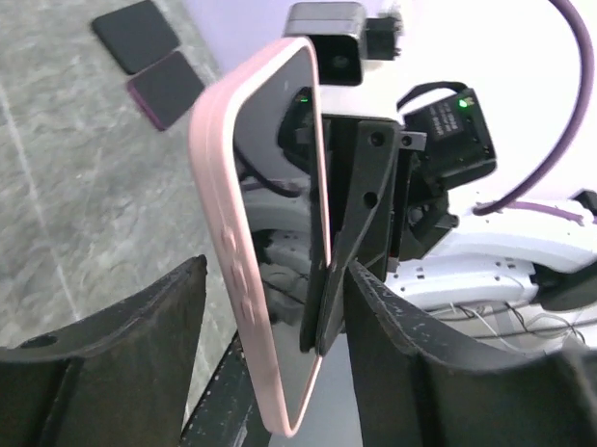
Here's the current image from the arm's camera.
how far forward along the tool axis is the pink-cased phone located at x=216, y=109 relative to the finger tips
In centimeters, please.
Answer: 0.6 cm
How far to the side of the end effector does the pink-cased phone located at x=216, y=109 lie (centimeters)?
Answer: left 1.3 cm
